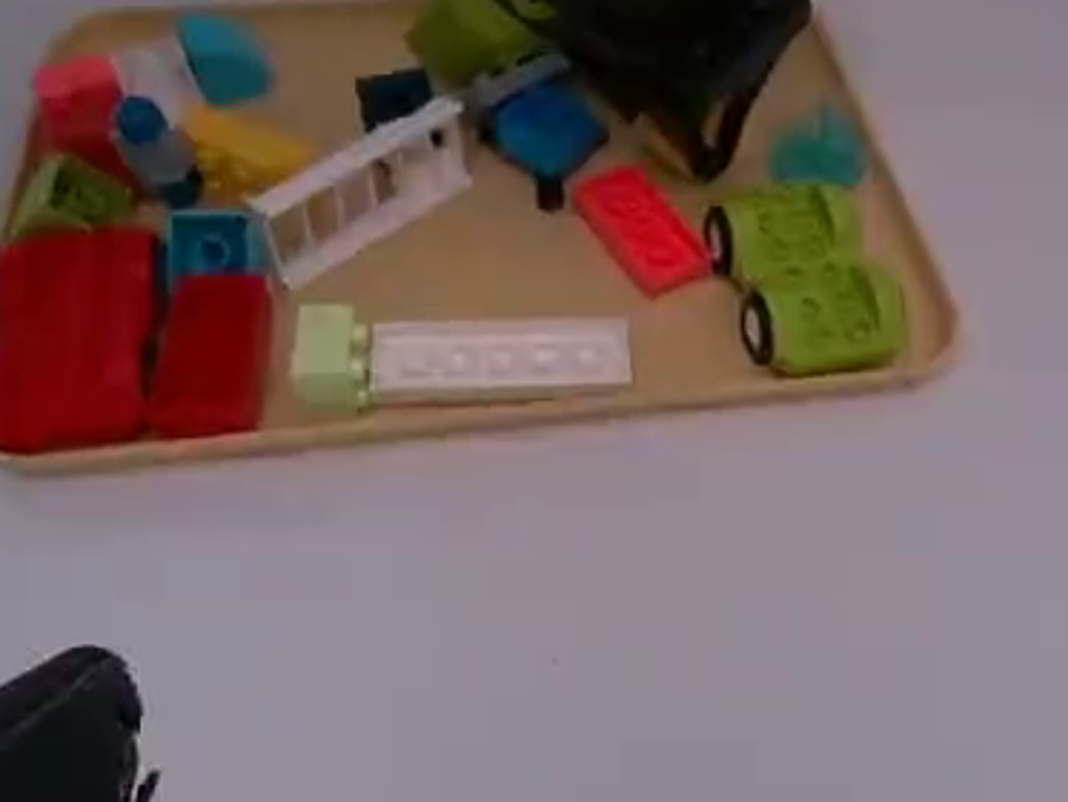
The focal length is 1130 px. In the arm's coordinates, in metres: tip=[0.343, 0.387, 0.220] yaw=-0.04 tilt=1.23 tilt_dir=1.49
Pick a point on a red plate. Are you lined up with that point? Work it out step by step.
Red plate: pixel (642, 233)
Spot straight below the gripper: below the image
Error right in the image: about 0.010 m
Error up in the image: about 0.307 m
Image right, in the arm's axes = (cos(yaw), sin(yaw)) = (cos(-0.04), sin(-0.04)) = (0.999, -0.040)
Image up, in the arm's axes = (-sin(yaw), cos(yaw)) = (0.040, 0.999)
Move = error right * image right + error up * image up = 0.010 * (0.999, -0.040) + 0.307 * (0.040, 0.999) = (0.022, 0.306) m
Target = tip + move = (0.343, 0.387) + (0.022, 0.306) = (0.365, 0.693) m
Distance to move = sqrt(0.022^2 + 0.306^2) = 0.307 m
Lined up (within 0.02 m)? 0.307 >= 0.02, so no
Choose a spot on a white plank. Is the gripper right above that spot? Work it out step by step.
White plank: pixel (502, 356)
Spot straight below the gripper: below the image
Error right in the image: about -0.041 m
Error up in the image: about 0.237 m
Image right, in the arm's axes = (cos(yaw), sin(yaw)) = (cos(-0.04), sin(-0.04)) = (0.999, -0.040)
Image up, in the arm's axes = (-sin(yaw), cos(yaw)) = (0.040, 0.999)
Move = error right * image right + error up * image up = -0.041 * (0.999, -0.040) + 0.237 * (0.040, 0.999) = (-0.031, 0.238) m
Target = tip + move = (0.343, 0.387) + (-0.031, 0.238) = (0.312, 0.625) m
Distance to move = sqrt((-0.031)^2 + 0.238^2) = 0.240 m
Lined up (within 0.02 m)? 0.240 >= 0.02, so no
